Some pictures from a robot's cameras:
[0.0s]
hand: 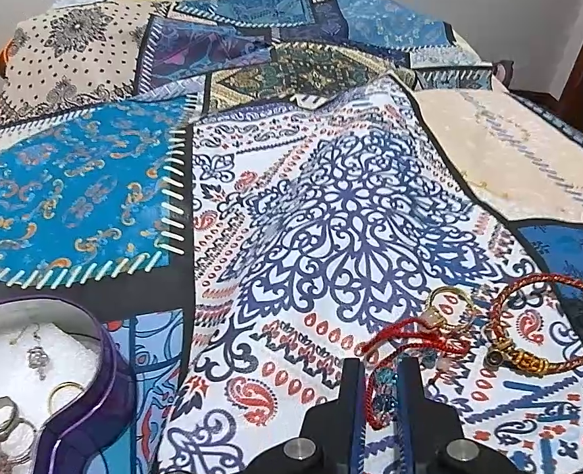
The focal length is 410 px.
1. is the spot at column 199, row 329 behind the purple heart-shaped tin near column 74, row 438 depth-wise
yes
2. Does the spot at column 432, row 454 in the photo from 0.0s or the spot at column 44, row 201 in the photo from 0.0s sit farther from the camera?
spot at column 44, row 201 in the photo from 0.0s
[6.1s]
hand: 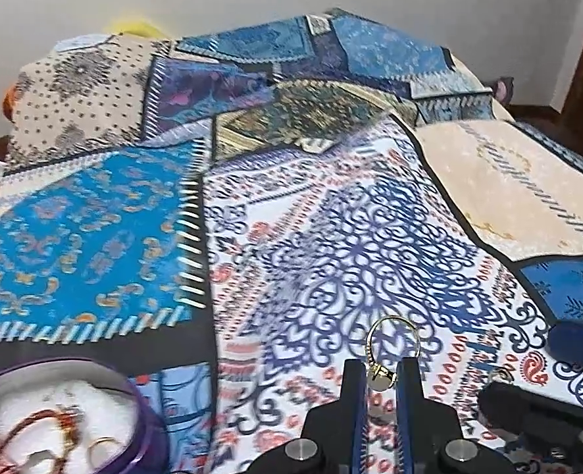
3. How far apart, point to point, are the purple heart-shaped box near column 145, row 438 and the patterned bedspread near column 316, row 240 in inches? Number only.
5.0
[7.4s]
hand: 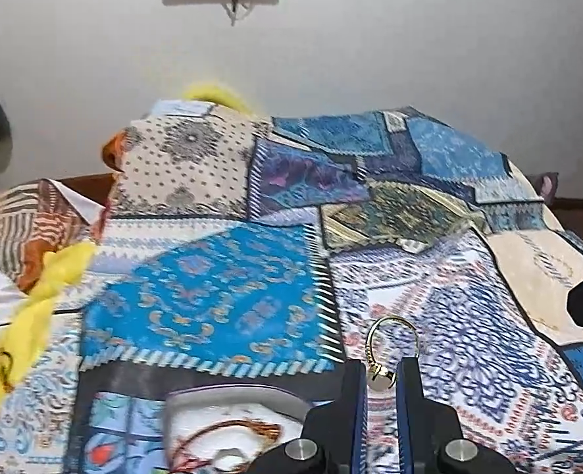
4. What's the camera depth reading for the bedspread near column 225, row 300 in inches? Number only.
14.1
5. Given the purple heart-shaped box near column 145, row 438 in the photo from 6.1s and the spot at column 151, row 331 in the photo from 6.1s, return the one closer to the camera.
purple heart-shaped box near column 145, row 438 in the photo from 6.1s
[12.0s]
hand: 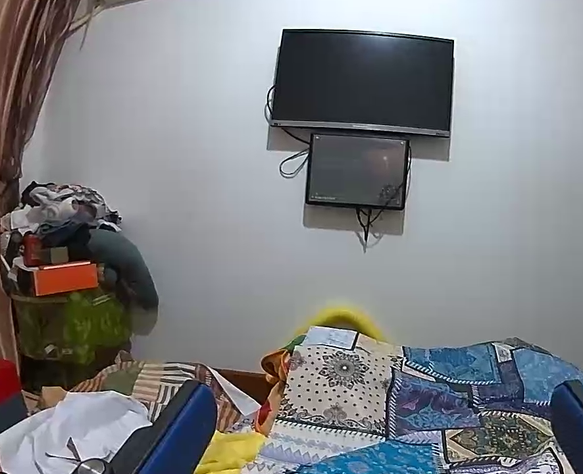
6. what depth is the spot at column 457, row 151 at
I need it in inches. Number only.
62.2
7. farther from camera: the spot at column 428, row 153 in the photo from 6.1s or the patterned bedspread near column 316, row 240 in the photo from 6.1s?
spot at column 428, row 153 in the photo from 6.1s
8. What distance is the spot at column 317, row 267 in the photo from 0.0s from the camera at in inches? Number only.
6.1
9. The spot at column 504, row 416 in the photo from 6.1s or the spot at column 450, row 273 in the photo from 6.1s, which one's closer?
spot at column 504, row 416 in the photo from 6.1s
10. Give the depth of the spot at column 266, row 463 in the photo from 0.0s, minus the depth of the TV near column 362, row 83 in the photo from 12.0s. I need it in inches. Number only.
-59.0
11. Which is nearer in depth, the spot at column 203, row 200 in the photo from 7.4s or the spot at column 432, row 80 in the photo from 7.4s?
spot at column 203, row 200 in the photo from 7.4s
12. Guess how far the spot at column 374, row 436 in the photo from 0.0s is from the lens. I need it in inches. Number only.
4.3
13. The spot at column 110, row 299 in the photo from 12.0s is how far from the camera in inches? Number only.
65.4
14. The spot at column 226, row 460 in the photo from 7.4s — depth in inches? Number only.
8.1
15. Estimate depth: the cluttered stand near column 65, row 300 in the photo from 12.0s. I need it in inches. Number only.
55.6
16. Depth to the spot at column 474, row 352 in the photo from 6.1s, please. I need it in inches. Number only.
5.9
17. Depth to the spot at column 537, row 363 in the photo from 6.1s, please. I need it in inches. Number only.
5.6
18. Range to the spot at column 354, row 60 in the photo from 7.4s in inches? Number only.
56.6
